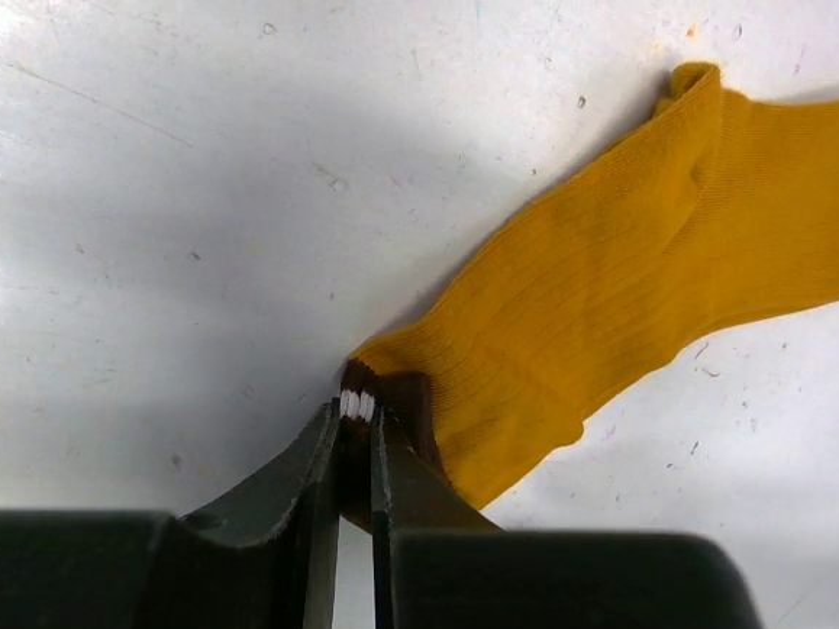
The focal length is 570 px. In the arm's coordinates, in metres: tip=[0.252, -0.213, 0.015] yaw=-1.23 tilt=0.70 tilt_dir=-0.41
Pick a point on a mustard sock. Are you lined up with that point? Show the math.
Mustard sock: at (704, 225)
Going straight down, the gripper lands at: (345, 406)
Gap right in the picture ≈ 0.135 m
Gap up in the picture ≈ 0.040 m
Picture right, in the arm's axes = (cos(yaw), sin(yaw)) = (cos(-1.23), sin(-1.23)) = (0.334, -0.942)
Picture up, in the arm's axes = (-sin(yaw), cos(yaw)) = (0.942, 0.334)
Move = gap right * picture right + gap up * picture up = 0.135 * (0.334, -0.942) + 0.040 * (0.942, 0.334) = (0.083, -0.114) m
New position = tip + move = (0.252, -0.213) + (0.083, -0.114) = (0.335, -0.327) m
Length of the move = sqrt(0.083^2 + (-0.114)^2) = 0.141 m
Lined up (within 0.02 m)? 0.141 >= 0.02, so no
